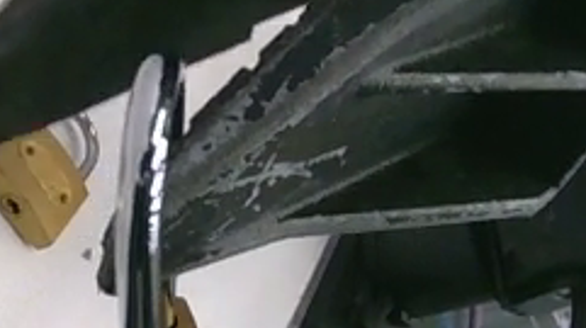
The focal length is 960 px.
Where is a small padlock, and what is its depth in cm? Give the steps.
Position in the image: (30, 176)
Edge pixels: (1, 210), (68, 158)
Size in the image = √((68 − 1)² + (210 − 158)²) = 85 px
Physical size ≈ 3.0 cm
Depth = focal length × physical size / size in the image = 960 × 3.0 / 85 = 33.9 cm
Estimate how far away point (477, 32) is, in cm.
12.3
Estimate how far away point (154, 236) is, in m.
0.102
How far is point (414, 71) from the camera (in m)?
0.114
